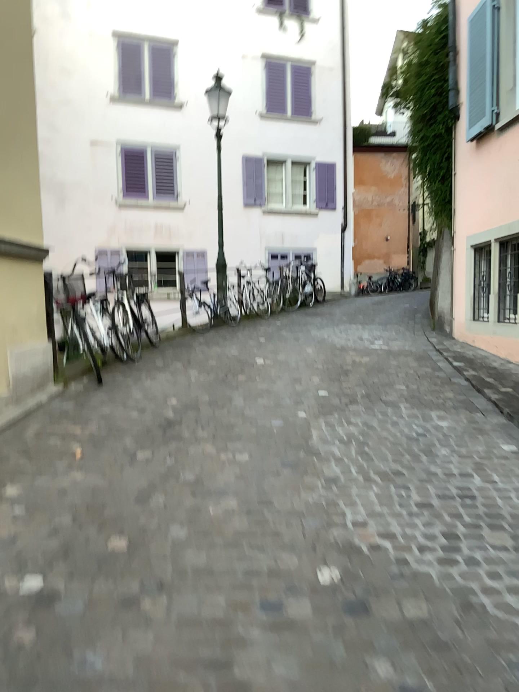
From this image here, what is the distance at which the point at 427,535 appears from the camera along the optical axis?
2.58m

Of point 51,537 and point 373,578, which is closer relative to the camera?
point 373,578

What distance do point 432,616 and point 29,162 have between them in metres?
4.21

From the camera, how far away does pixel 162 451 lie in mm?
3498

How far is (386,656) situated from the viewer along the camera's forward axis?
1.84 metres

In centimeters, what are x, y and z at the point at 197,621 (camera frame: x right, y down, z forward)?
(-21, 98, 199)

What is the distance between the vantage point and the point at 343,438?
379 cm

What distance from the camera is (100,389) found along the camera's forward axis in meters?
4.79

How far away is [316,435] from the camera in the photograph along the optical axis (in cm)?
383

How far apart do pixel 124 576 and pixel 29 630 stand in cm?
39

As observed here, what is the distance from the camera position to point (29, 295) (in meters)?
4.64

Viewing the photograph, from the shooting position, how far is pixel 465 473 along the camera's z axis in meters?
3.24

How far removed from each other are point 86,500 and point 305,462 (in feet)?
4.09

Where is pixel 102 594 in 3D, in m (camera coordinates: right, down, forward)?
(-0.57, 0.94, 2.12)

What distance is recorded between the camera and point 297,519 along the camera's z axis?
107 inches

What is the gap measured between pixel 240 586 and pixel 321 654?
0.45 m

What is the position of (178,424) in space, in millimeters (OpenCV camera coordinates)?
(-554, 596, 3992)

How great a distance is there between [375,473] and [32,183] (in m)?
3.42

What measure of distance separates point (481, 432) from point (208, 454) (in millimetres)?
1900
